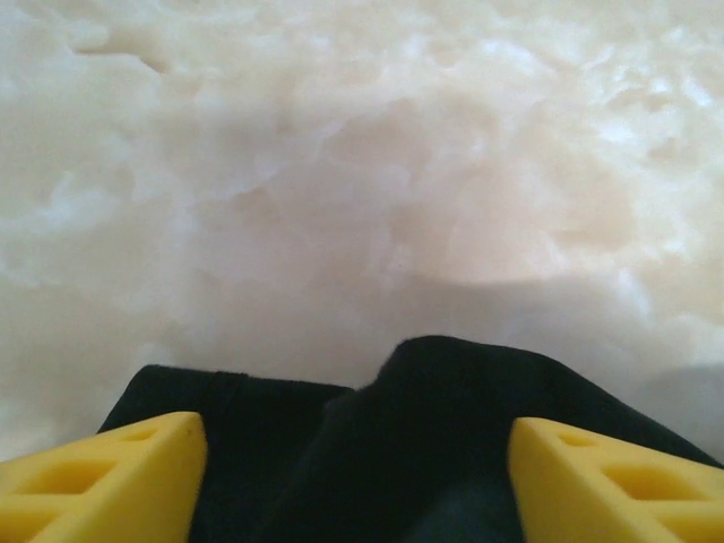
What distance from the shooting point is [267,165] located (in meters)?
0.141

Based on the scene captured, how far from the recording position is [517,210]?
0.148 metres

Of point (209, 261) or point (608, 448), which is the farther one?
point (209, 261)

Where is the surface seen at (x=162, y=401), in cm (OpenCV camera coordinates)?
(-4.9, 3.2, 11.3)

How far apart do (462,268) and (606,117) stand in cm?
7.9

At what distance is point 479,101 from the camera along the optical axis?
0.153m

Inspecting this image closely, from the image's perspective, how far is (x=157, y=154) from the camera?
0.138m

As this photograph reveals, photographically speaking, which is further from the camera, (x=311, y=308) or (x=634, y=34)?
(x=634, y=34)

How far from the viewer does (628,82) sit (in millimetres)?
160

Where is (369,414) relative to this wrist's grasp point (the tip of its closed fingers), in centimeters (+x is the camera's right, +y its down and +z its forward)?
(0.2, -0.4, 0.4)

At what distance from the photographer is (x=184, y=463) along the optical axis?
0.279 feet

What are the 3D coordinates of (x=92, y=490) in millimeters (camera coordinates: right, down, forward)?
(-37, 30, 62)

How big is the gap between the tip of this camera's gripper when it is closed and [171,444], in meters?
0.037

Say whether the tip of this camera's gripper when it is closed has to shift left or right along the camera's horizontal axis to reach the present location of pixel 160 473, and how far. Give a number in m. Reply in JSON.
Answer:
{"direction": "left", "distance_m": 0.034}

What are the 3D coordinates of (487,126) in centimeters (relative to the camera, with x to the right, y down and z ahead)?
(4.5, -5.1, 15.1)

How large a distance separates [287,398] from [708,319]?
0.143m

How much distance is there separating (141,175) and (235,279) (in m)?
0.044

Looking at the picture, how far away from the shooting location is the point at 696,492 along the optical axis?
0.209ft

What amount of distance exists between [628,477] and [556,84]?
0.442ft

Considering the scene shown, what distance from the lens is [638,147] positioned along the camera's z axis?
0.157 m

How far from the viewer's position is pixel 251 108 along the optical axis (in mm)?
143

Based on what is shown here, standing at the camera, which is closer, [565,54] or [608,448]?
[608,448]

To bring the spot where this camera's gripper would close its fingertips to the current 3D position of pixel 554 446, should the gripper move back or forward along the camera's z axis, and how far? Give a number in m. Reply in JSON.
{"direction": "back", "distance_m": 0.017}

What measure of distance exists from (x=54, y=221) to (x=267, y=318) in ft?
0.228

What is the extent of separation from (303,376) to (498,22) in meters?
0.140

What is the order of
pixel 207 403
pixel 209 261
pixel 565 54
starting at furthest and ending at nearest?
pixel 565 54 > pixel 209 261 > pixel 207 403

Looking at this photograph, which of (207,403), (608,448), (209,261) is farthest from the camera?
(209,261)
